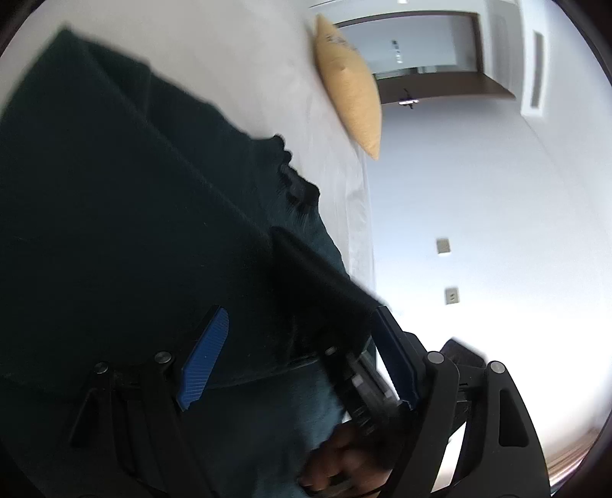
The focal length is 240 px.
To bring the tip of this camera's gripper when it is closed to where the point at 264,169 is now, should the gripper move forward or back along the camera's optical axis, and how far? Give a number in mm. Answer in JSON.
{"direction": "forward", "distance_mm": 109}

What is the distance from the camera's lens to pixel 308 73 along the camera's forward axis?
47.5 centimetres

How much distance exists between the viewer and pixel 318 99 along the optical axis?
1.668ft

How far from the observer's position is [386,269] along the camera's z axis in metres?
1.550

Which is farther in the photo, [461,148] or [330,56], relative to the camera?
[461,148]

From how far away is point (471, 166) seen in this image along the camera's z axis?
1.481 meters

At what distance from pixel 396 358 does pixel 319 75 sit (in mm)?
739

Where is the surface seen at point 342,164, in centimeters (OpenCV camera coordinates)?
(11.8, -22.7, 62.1)

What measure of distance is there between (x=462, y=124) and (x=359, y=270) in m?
2.096

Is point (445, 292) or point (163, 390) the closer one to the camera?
point (163, 390)

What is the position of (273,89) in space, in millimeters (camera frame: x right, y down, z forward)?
(-40, -242, 305)

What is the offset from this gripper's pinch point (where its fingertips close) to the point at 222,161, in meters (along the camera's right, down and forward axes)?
(-0.064, -0.105, 0.048)

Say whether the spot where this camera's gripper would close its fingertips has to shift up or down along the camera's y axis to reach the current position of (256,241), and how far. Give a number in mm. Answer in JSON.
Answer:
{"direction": "up", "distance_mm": 39}

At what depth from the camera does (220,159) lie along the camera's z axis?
17.8 centimetres

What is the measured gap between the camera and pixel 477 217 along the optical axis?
1.347 metres

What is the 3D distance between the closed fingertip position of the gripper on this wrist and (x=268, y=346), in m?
0.086

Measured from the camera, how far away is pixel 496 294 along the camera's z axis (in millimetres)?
1122

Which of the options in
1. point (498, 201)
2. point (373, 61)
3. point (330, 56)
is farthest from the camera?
point (373, 61)

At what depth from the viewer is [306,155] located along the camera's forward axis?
1.300 feet

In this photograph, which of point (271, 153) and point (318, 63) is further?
point (318, 63)

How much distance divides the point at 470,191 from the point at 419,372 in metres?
1.915

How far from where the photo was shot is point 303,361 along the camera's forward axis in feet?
0.777

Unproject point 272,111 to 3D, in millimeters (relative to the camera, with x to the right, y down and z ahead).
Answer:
(-39, -195, 300)

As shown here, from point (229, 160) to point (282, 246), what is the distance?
0.087 meters

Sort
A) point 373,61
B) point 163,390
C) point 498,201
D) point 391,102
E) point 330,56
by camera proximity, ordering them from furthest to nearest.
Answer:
point 373,61 > point 391,102 > point 498,201 > point 330,56 > point 163,390

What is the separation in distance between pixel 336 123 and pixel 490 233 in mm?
1409

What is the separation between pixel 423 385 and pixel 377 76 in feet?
13.345
